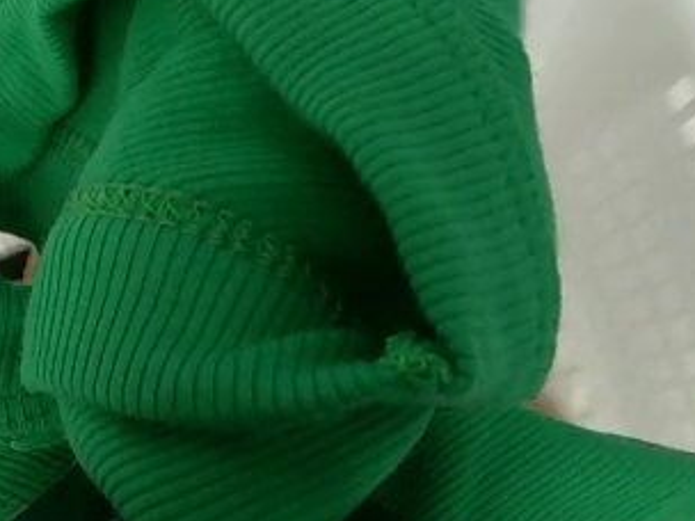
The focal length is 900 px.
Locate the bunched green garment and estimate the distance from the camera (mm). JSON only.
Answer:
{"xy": [238, 270], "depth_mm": 93}

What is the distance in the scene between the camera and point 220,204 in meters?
0.10

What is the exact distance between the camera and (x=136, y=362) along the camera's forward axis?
8.9 cm

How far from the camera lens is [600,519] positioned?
137mm

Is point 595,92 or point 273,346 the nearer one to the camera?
point 273,346

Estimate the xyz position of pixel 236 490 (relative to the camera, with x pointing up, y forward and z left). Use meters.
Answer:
(-0.023, 0.089, 0.011)

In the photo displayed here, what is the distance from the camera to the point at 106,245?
94 mm

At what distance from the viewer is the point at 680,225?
0.27m

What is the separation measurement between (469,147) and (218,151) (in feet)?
0.09

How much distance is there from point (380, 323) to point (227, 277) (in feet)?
0.06

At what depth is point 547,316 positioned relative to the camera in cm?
10.5

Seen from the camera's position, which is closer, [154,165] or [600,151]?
[154,165]

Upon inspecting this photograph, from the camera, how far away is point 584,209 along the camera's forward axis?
0.31 m

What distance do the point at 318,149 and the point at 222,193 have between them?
12mm

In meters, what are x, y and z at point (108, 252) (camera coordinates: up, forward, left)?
(0.001, 0.093, 0.026)

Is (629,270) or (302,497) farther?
(629,270)

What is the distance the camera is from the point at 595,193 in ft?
0.99
